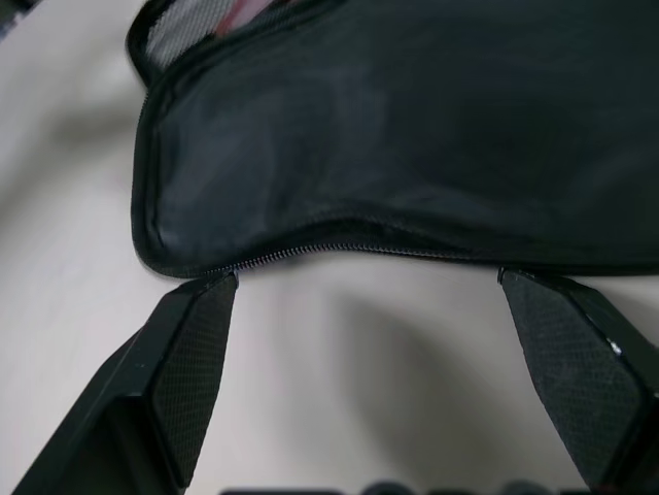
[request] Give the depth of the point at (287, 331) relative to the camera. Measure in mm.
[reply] 132 mm.
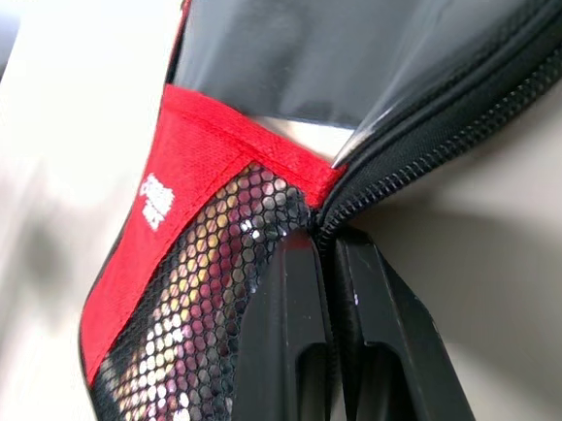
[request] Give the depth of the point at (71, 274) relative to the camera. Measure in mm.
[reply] 246 mm.
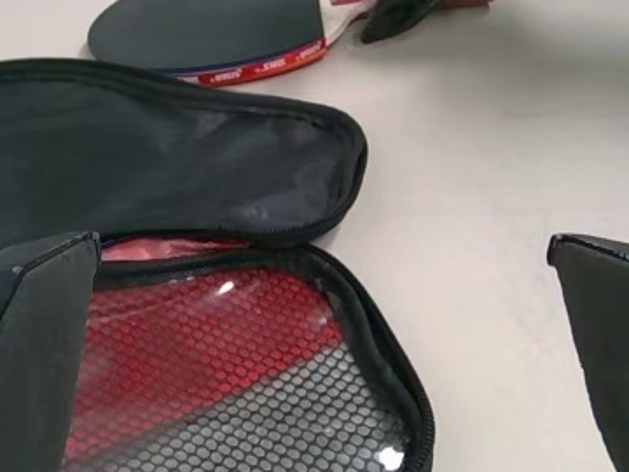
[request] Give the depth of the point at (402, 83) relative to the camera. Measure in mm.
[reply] 364 mm.
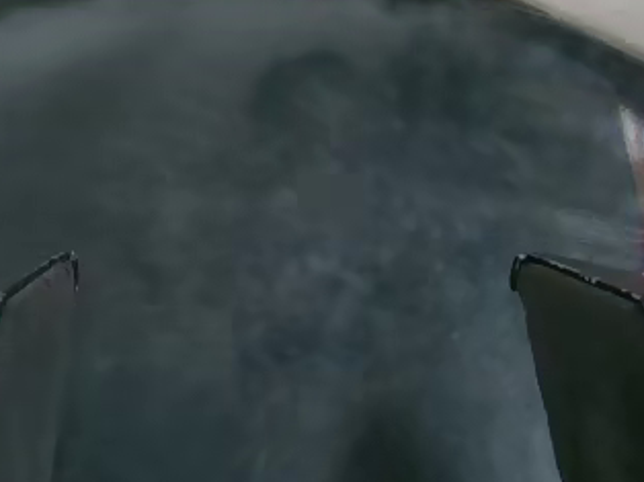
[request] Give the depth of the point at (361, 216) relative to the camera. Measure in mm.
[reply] 154 mm.
